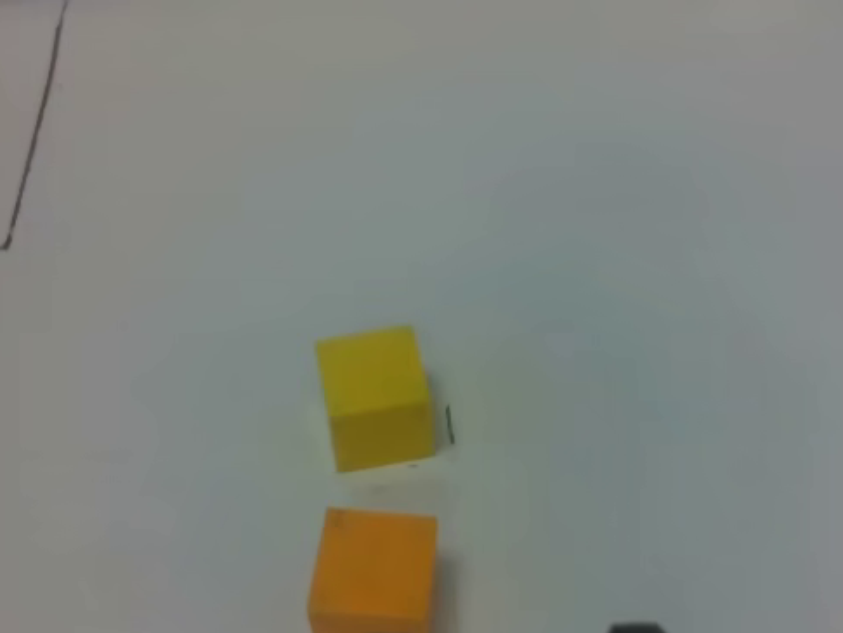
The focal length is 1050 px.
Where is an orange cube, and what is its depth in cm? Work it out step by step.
Pixel: (373, 581)
Edges: (312, 582), (436, 590)
Size in pixels = sqrt((436 - 312)^2 + (590 - 582)^2) = 124 px
True size: about 4.3 cm
Depth = focal length * true size / size in pixels = 1050 * 4.3 / 124 = 36.4 cm
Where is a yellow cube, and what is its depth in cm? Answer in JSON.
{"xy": [373, 399], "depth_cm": 40.9}
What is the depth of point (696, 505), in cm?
42.7
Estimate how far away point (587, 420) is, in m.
0.45
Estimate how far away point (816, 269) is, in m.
0.51
